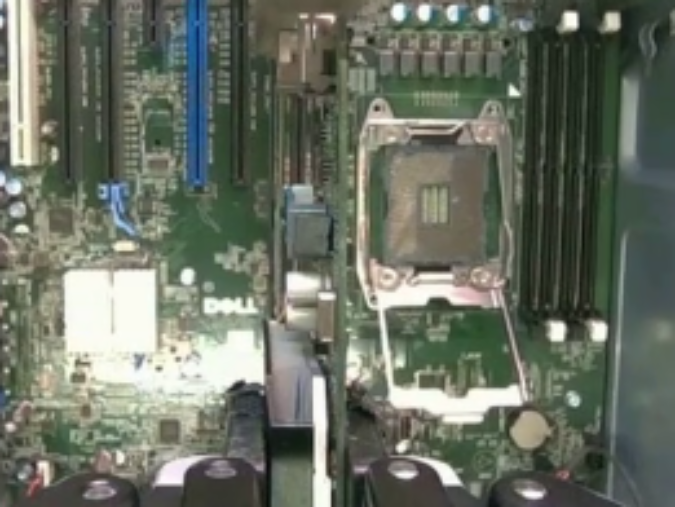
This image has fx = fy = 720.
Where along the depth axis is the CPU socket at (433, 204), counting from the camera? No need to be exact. 36cm
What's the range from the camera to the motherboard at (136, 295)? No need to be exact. 34cm
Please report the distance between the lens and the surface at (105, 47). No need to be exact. 32cm
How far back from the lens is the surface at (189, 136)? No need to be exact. 34cm
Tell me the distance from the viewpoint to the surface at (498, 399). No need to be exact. 33cm
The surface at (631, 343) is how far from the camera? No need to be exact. 36cm
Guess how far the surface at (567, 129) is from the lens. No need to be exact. 36cm
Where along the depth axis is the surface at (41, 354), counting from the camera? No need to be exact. 35cm
